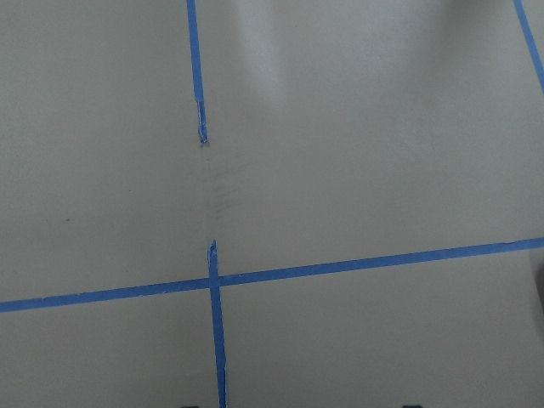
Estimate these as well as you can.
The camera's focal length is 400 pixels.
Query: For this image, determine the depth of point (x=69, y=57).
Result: Roughly 0.455m.
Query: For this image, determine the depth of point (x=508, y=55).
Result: Roughly 0.464m.
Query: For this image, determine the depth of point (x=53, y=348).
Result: Roughly 0.378m.
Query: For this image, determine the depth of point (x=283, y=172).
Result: Roughly 0.425m.
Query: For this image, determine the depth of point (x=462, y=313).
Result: Roughly 0.392m.
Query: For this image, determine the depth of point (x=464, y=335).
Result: Roughly 0.386m.
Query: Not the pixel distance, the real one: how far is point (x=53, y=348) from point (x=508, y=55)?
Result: Looks like 0.587m.
